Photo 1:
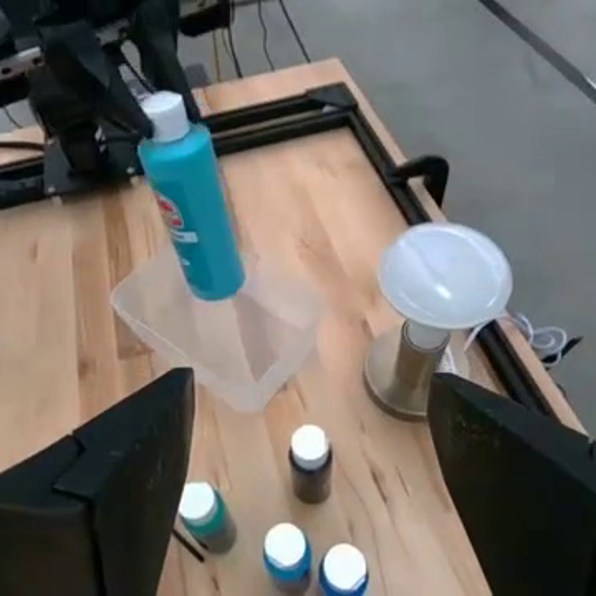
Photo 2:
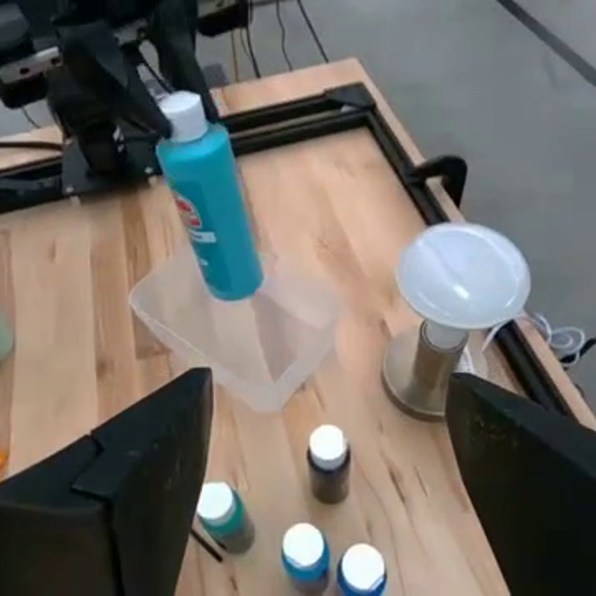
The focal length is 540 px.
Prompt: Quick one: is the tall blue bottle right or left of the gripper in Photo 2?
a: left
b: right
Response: a

